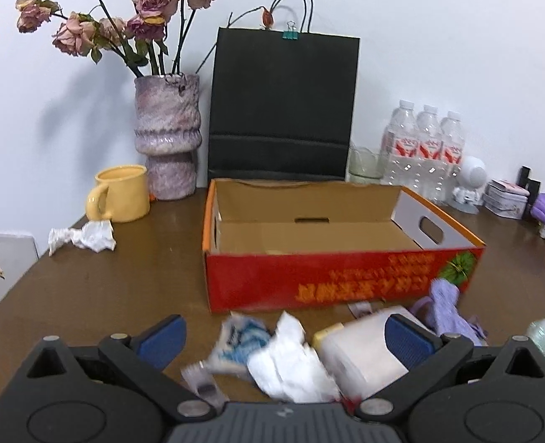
Between the vase seen at (167,136) and the brown worktop seen at (120,286), the one that comes first in depth is the brown worktop.
Of the two, the open red box seen at (329,282) and the yellow mug seen at (120,193), the farther is the yellow mug.
Of the black bag seen at (283,106) and the point at (476,208), nearest the camera position is the black bag seen at (283,106).
Between the point at (291,26) and the point at (348,313), the one lying at greater depth is the point at (291,26).
The point at (539,164) lies at roughly 26.0 inches from the camera.
The 3D distance between the brown worktop seen at (120,286) and the point at (63,226) comes to 21.8 inches.
